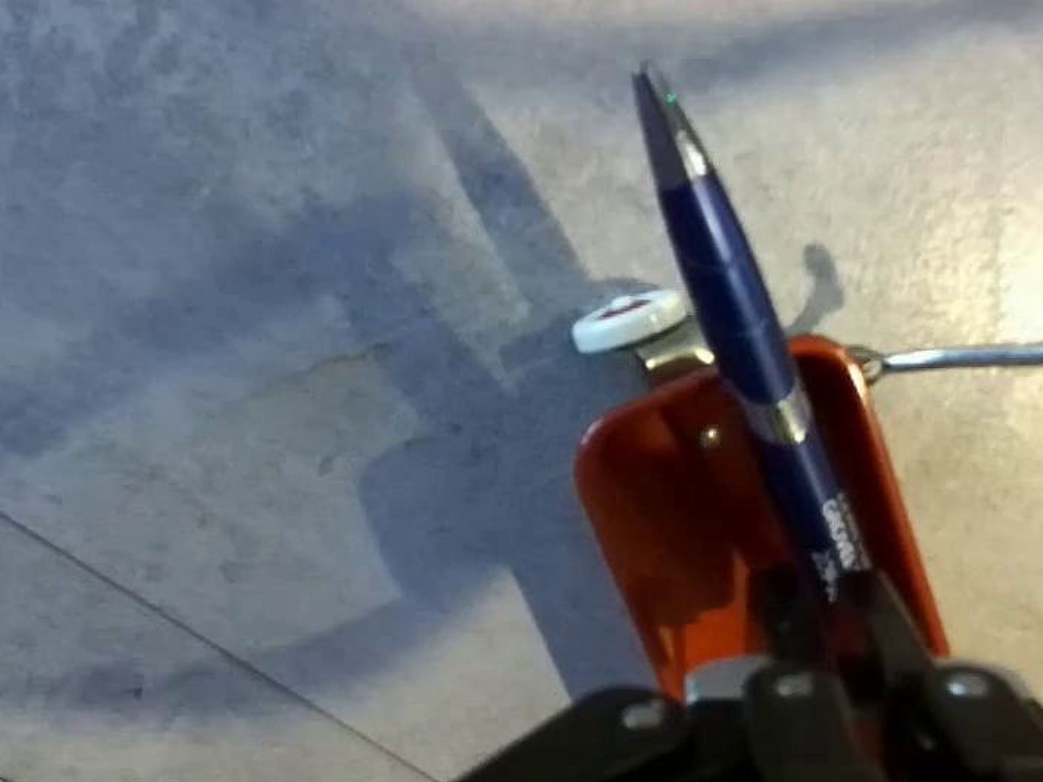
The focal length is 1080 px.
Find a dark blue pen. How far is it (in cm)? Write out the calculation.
Location: (716, 262)
Edge pixels: (708, 343), (777, 317)
Size in the image = sqrt((777 - 708)**2 + (343 - 317)**2) = 74 px
True size ~ 1.1 cm
Depth = focal length * true size / size in the image = 1080 * 1.1 / 74 = 16.1 cm
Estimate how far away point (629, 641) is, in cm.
22.5
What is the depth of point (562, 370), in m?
0.207
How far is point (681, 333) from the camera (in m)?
0.191
